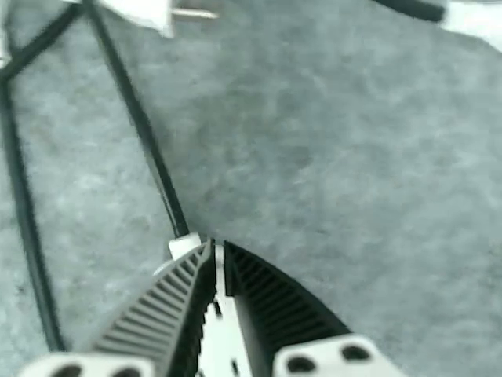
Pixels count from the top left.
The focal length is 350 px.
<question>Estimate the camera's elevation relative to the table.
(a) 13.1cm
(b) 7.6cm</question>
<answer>a</answer>
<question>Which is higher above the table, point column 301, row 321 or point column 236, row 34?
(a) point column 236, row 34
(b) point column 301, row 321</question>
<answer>b</answer>
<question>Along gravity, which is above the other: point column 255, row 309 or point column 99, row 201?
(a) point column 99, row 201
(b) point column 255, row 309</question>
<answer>b</answer>
